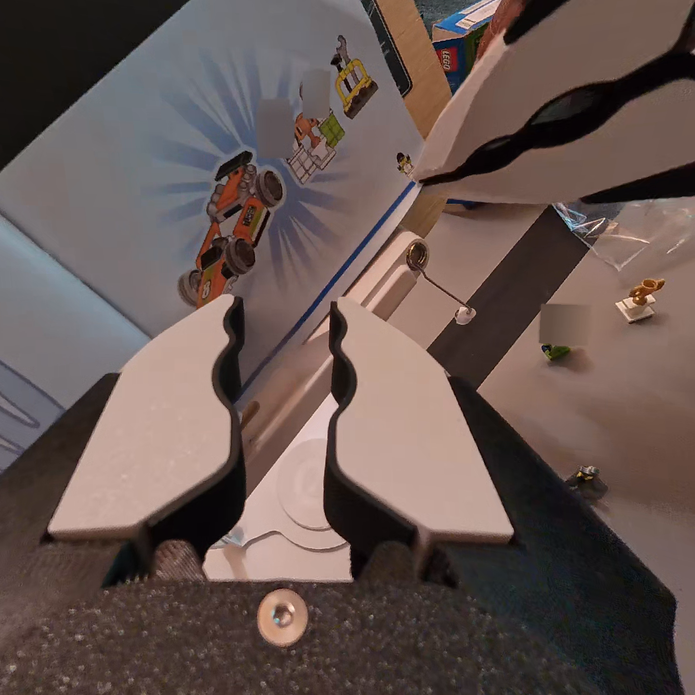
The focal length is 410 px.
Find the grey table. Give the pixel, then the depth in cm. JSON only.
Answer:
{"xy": [651, 426], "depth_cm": 28.8}

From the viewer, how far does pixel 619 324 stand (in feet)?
1.05

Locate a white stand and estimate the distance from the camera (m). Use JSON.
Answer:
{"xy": [378, 292], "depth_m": 0.165}

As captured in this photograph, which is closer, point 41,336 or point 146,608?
point 146,608

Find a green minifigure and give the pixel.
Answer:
(555, 352)

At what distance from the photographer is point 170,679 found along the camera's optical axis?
1.69 inches

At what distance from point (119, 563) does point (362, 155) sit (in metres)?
0.15

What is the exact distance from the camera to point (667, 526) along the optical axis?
0.26 metres

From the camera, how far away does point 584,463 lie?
0.935ft

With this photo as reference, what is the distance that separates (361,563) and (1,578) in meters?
0.25

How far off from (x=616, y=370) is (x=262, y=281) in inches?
10.46

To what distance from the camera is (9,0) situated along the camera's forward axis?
0.09m

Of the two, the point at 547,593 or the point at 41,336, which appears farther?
the point at 41,336

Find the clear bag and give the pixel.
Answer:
(630,233)

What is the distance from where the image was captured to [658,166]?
140 millimetres

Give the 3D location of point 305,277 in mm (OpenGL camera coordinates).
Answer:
(-17, 26, -153)

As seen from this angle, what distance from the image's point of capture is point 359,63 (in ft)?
0.50

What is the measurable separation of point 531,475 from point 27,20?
0.504 ft

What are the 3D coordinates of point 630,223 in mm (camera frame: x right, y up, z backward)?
(214, 97, -352)

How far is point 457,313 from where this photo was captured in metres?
0.35
